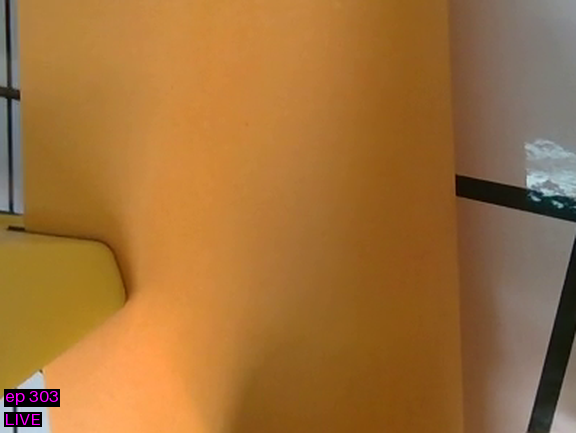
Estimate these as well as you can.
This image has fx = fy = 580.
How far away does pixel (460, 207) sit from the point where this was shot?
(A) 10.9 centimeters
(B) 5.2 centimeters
(A) 10.9 centimeters

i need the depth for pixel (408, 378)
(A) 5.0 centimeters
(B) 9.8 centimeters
(B) 9.8 centimeters

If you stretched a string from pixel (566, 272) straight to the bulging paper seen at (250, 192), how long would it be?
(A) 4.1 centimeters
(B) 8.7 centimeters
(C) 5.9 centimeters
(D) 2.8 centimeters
(C) 5.9 centimeters

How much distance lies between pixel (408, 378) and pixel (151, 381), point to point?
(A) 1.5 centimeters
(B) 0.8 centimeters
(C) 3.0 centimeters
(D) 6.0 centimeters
(D) 6.0 centimeters

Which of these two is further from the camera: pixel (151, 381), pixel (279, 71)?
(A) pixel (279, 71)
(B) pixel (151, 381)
(B) pixel (151, 381)

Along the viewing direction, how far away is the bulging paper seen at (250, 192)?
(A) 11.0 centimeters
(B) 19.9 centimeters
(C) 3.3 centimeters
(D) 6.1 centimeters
(A) 11.0 centimeters

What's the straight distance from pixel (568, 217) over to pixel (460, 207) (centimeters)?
2.0 centimeters

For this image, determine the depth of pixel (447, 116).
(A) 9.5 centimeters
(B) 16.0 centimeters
(A) 9.5 centimeters

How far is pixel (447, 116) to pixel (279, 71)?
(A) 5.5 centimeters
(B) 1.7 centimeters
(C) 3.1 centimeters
(C) 3.1 centimeters

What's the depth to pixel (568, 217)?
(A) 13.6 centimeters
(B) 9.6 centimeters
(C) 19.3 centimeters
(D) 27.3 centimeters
(B) 9.6 centimeters

